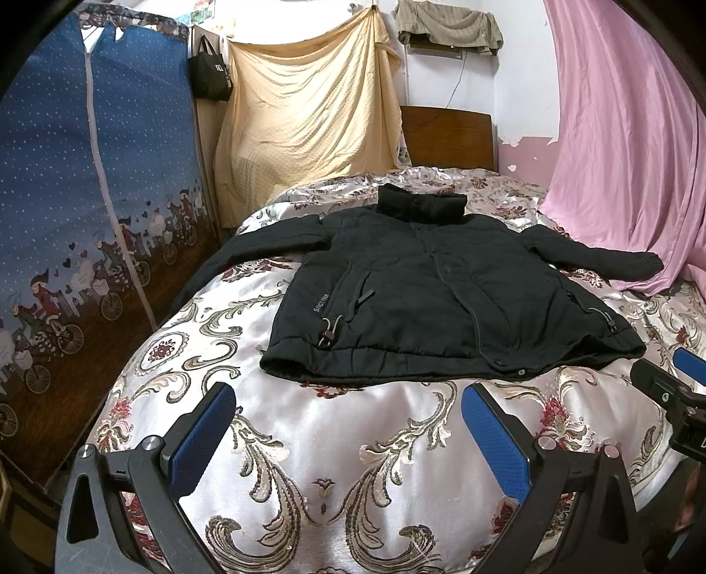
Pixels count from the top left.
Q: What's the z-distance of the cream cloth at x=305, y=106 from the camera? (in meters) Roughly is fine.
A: About 1.32 m.
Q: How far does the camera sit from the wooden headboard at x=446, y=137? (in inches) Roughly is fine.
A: Maybe 63 in.
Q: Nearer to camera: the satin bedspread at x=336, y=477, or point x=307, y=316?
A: The closer one is the satin bedspread at x=336, y=477.
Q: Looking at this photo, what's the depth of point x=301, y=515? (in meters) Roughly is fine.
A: I'd say 0.13 m.
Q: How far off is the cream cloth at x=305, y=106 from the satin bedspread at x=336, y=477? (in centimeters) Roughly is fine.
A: approx 180 cm
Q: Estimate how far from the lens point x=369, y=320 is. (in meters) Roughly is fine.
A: It's 0.29 m away.
